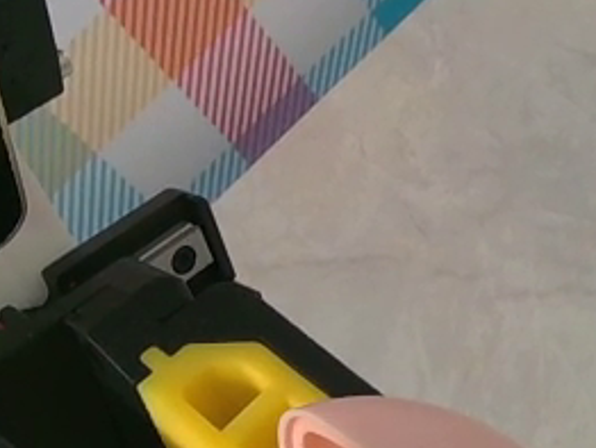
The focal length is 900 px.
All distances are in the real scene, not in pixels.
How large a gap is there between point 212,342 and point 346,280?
475 millimetres

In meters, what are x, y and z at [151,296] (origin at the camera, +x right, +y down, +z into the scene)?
(-0.024, 0.012, 0.149)

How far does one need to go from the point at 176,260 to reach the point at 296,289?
459 mm

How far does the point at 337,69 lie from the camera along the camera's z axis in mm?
818

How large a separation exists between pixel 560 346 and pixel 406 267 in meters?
0.126

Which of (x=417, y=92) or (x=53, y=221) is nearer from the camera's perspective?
(x=53, y=221)

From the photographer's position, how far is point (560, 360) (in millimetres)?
492

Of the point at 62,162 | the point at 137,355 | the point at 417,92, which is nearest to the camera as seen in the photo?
the point at 137,355

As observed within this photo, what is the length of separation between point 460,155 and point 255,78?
23.3 centimetres

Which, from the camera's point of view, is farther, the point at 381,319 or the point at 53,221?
the point at 381,319

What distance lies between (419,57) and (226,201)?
19.4cm

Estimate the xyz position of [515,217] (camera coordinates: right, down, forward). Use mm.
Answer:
(137, -5, 565)

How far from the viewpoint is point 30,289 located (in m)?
0.166

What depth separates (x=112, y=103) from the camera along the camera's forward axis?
0.726 metres

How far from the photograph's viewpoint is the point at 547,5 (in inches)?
26.12

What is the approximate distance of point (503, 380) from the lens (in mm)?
504

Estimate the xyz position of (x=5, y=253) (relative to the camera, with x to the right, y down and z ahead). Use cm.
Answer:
(-5.2, 0.5, 15.8)

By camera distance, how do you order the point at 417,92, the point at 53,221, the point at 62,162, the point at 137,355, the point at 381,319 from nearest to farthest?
the point at 137,355
the point at 53,221
the point at 381,319
the point at 417,92
the point at 62,162

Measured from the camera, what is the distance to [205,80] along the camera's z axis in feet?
2.489

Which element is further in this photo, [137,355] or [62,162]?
[62,162]

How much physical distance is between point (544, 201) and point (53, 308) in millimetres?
454

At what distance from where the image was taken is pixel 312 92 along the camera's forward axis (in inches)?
32.21

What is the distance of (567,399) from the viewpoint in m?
0.477
